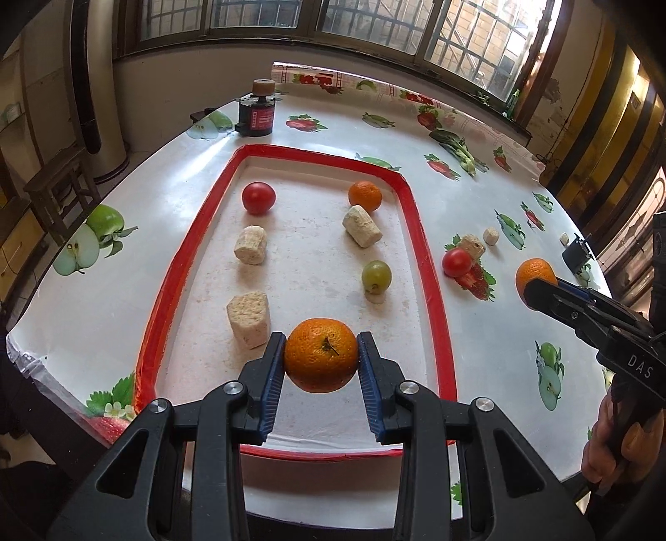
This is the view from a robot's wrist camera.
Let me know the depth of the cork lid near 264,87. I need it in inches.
Approx. 11.7 in.
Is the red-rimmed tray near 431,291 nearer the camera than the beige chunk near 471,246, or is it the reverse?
The red-rimmed tray.
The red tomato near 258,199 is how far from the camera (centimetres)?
Approx. 23.0 cm.
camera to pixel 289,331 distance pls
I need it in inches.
Approx. 7.2 in.
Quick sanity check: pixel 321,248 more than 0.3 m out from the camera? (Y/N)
N.
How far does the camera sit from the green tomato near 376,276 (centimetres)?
Approx. 20.3 cm.
